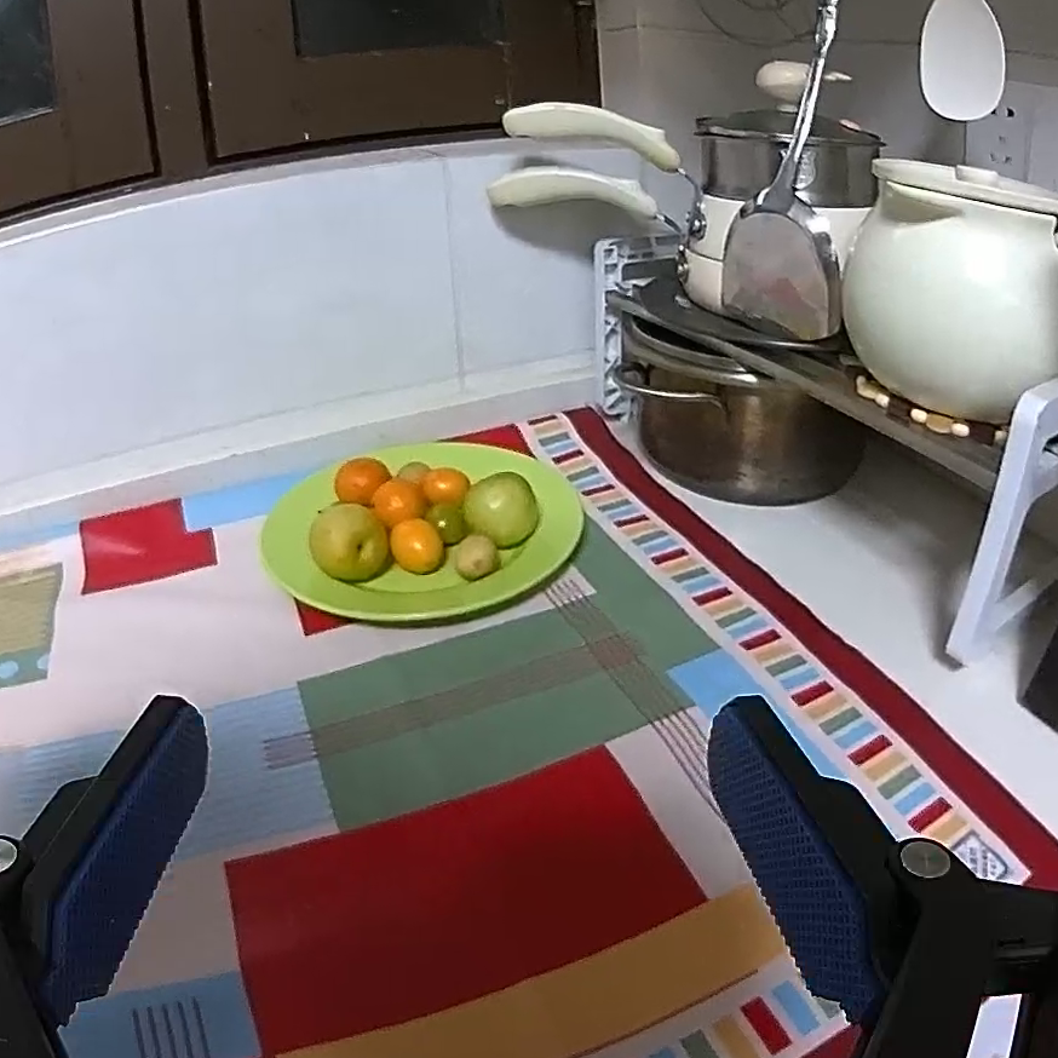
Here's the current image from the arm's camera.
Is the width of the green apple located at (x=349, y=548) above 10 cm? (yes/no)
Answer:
No.
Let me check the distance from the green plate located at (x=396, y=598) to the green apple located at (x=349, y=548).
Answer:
4.3 cm.
